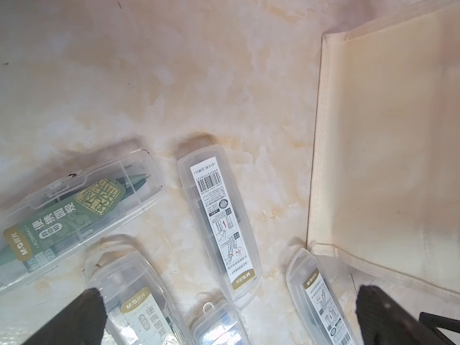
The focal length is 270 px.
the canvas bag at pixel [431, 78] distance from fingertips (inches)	9.4
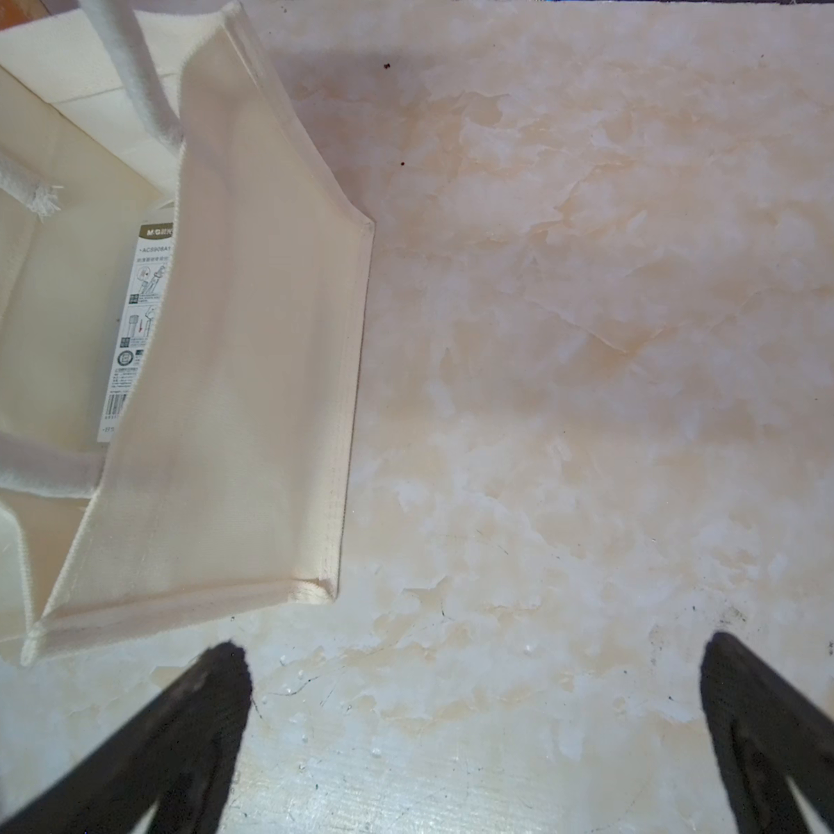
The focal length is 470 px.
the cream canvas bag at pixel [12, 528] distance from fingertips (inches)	6.9
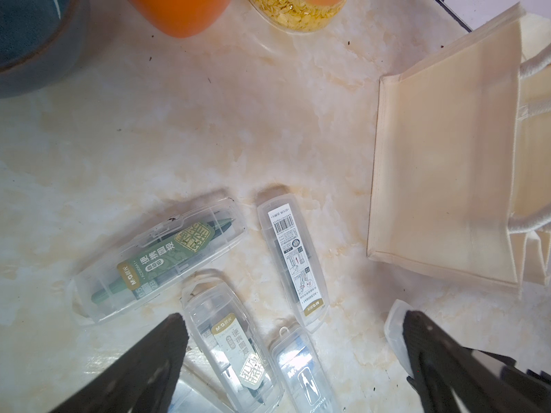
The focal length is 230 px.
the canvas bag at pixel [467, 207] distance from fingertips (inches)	8.6
